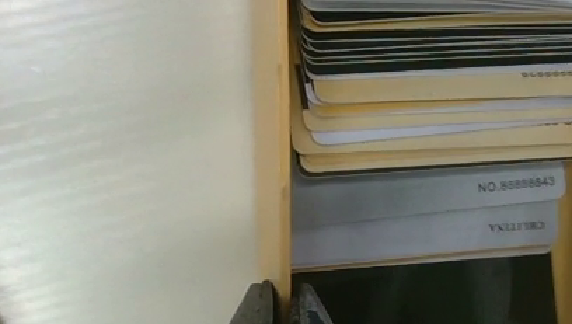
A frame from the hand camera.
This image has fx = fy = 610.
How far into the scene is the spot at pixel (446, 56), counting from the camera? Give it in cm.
15.2
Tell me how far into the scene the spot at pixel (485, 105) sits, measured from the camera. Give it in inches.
6.2
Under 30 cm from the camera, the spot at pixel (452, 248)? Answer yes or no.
Yes
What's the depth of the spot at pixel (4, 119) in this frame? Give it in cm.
15.6
